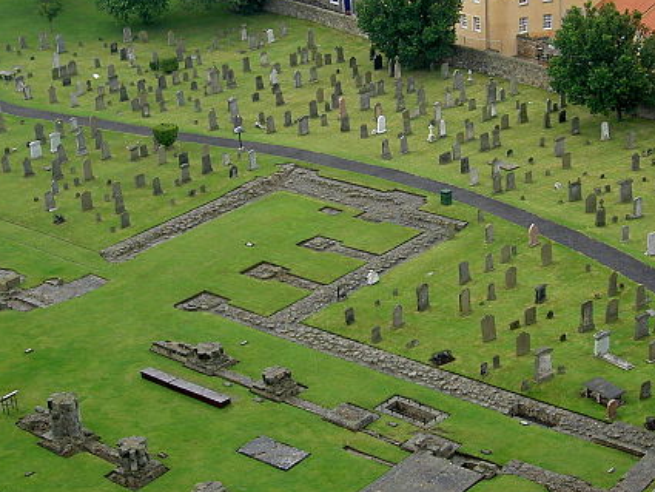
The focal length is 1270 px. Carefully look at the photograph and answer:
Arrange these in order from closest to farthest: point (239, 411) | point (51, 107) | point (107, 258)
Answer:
point (239, 411) < point (107, 258) < point (51, 107)

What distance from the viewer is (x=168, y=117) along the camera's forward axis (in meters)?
62.3

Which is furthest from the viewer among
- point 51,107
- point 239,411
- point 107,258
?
point 51,107

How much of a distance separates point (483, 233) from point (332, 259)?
5.81 m

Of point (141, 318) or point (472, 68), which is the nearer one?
point (141, 318)

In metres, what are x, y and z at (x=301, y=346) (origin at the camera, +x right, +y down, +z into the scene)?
(-0.84, 3.21, 40.84)

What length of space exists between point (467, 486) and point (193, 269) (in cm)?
1708

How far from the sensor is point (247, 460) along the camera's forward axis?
34.7 meters

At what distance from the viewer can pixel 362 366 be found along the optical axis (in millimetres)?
39483

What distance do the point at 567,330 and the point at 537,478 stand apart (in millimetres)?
8487

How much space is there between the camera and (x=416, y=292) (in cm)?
4312

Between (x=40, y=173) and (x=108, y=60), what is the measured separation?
57.5 ft

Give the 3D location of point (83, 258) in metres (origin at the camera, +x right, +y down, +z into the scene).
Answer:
(-9.12, 0.45, 47.83)

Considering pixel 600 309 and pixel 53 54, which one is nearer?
pixel 600 309

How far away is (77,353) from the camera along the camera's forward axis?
40.9m

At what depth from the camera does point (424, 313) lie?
42199mm

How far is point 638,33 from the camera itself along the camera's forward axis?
5668cm

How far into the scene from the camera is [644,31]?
184ft

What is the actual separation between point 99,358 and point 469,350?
38.4 feet

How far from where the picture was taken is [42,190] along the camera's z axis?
54134 millimetres

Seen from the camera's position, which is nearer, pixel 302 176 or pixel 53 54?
pixel 302 176

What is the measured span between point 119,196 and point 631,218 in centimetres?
2021

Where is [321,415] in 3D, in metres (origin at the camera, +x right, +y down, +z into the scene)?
(-0.17, 4.86, 36.60)
